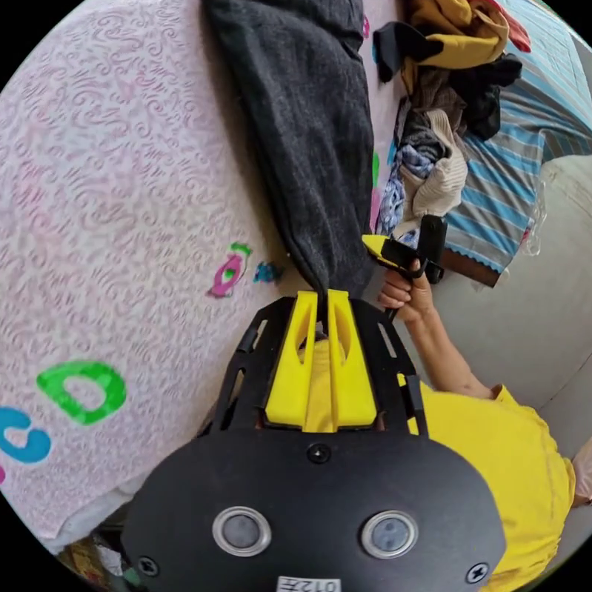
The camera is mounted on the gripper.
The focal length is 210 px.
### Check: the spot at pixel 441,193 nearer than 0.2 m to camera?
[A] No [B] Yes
[A]

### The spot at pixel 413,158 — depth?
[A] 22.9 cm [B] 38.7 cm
[B]

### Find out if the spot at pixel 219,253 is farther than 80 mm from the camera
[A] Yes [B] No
[A]

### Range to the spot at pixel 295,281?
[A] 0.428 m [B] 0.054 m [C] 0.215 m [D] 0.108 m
[C]

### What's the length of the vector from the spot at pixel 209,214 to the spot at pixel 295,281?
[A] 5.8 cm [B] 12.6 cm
[B]

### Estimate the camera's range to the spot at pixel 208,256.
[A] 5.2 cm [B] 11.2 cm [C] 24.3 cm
[B]

